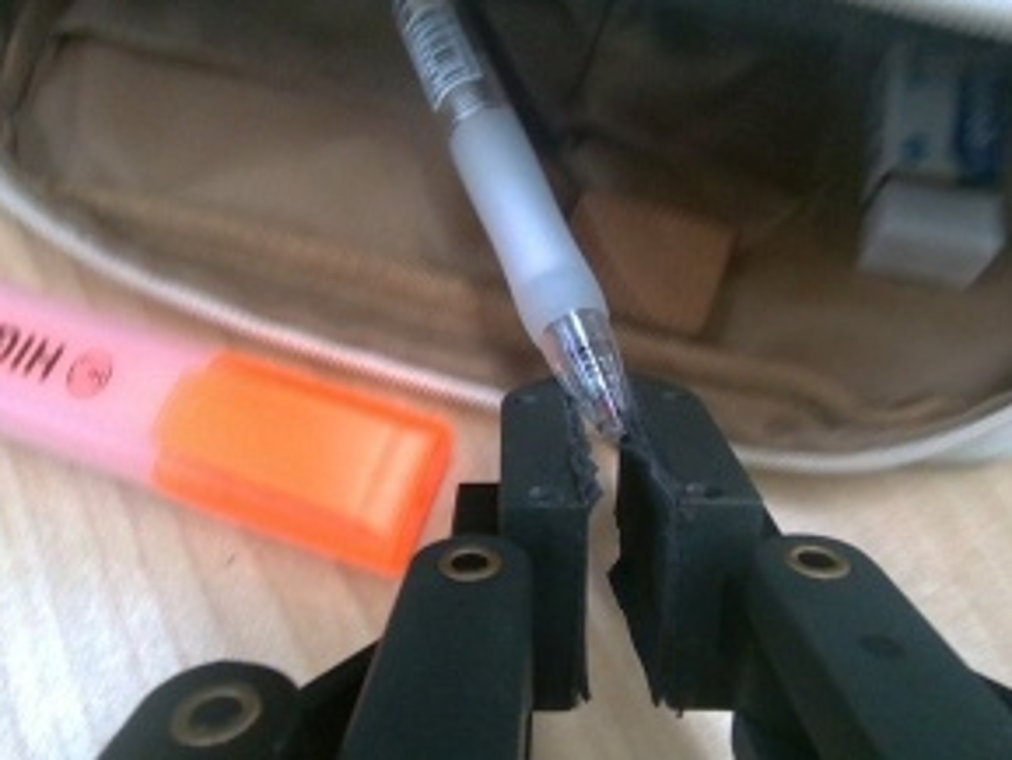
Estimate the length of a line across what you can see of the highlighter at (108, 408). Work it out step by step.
Real size ≈ 2.3 cm
Opposite edges: (90, 463), (135, 327)
Size in pixels = √((135 − 90)² + (463 − 327)²) = 143 px
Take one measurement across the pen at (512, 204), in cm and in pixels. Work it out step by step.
Real size ≈ 1.0 cm
Opposite edges: (481, 219), (551, 186)
Size in pixels = √((551 − 481)² + (219 − 186)²) = 77 px
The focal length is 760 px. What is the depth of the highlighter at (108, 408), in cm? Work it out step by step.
Depth = focal length × real size / size in pixels = 760 × 2.3 / 143 = 12.2 cm
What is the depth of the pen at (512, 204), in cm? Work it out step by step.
Depth = focal length × real size / size in pixels = 760 × 1.0 / 77 = 9.9 cm
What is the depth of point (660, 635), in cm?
7.7
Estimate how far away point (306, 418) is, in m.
0.11
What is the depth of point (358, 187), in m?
0.14
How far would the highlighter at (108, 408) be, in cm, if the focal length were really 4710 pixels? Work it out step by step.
Depth = focal length × real size / size in pixels = 4710 × 2.3 / 143 = 75.8 cm
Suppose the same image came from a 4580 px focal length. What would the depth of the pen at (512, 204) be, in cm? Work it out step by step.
Depth = focal length × real size / size in pixels = 4580 × 1.0 / 77 = 59.5 cm
